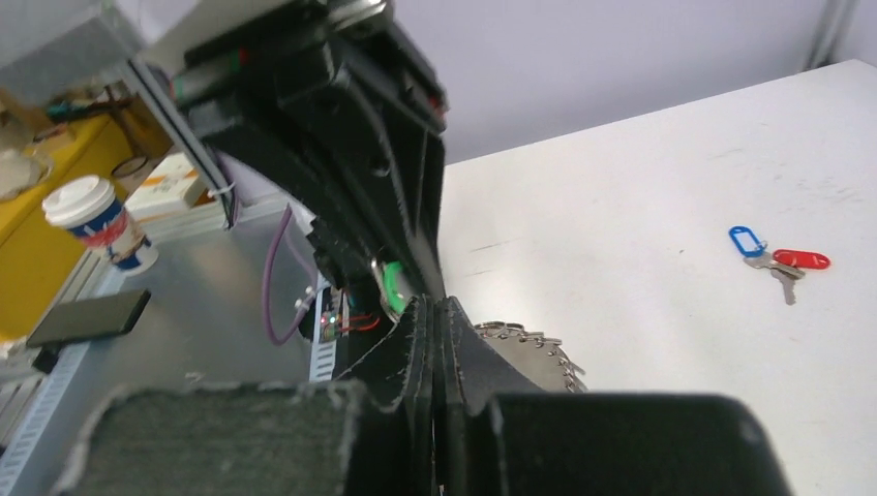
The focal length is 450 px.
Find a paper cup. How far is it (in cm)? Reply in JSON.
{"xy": [83, 209], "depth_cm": 61.5}
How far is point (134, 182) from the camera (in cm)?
232.0
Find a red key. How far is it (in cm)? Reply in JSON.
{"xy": [798, 258], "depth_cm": 45.6}
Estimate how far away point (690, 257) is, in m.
0.493
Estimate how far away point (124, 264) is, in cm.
69.0
